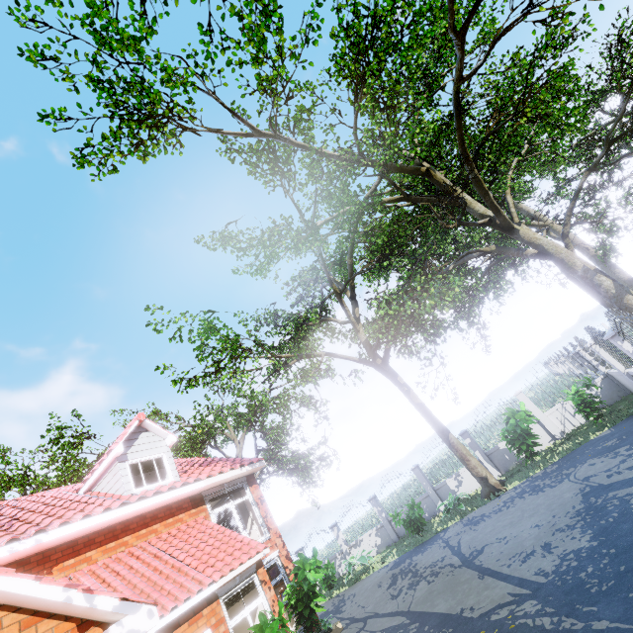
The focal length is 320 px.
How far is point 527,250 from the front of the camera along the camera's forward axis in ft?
36.9

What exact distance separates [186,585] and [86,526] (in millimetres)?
3194

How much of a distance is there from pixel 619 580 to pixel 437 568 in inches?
267

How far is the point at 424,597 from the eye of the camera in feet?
28.9

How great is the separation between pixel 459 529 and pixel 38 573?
13.3 metres

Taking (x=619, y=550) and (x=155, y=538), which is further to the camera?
(x=155, y=538)

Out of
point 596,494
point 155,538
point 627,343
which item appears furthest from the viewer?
point 155,538

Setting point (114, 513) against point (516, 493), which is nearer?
point (114, 513)

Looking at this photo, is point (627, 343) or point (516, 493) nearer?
point (627, 343)

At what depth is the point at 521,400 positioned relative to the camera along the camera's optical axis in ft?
49.2

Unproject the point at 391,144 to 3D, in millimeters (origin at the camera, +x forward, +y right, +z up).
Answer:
(10750, 2536, 5829)

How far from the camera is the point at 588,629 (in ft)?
14.4

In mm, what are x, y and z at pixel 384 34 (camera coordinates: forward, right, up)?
(11547, 2472, 10302)

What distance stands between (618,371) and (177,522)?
16.0 metres

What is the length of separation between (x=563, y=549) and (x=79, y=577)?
11.2 metres

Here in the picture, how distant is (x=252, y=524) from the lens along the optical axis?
1368 centimetres

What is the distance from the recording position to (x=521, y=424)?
40.8 ft

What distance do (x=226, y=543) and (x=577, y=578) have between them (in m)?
8.74

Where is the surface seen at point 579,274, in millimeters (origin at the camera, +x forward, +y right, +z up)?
(10086, 8368, 1340)

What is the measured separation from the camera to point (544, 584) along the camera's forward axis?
5898 mm

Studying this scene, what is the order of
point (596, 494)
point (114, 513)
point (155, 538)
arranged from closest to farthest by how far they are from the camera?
point (596, 494)
point (114, 513)
point (155, 538)

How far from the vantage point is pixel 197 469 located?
13180mm

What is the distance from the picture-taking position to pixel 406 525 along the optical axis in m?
14.8
